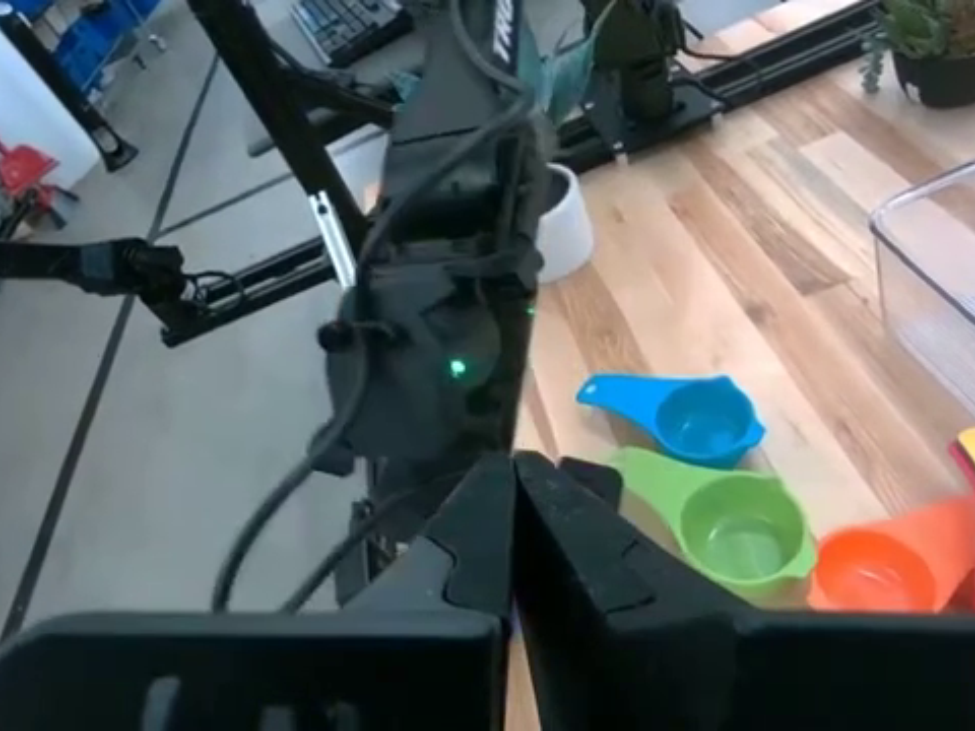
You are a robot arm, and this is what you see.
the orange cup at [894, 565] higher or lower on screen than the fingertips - lower
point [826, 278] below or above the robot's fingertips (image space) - above
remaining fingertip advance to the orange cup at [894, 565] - 20.3 centimeters
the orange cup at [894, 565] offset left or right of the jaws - 23.6 centimeters right
